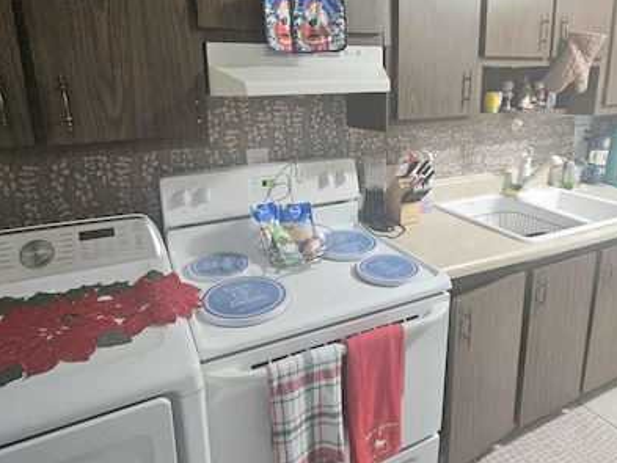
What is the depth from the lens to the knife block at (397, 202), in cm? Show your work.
Opposite edges: (403, 177), (403, 226)
Physical size parallel to the image plane ≈ 20.8 cm
Size in pixels = 226 − 177 = 49 px
Focal length ≈ 400 px
Depth = focal length × physical size / size in pixels = 400 × 20.8 / 49 = 169.8 cm
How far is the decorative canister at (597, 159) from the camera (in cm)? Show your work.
Opposite edges: (601, 135), (593, 184)
Physical size parallel to the image plane ≈ 28.2 cm
Size in pixels = √((601 − 593)² + (184 − 135)²) = 50 px
Depth = focal length × physical size / size in pixels = 400 × 28.2 / 50 = 225.6 cm
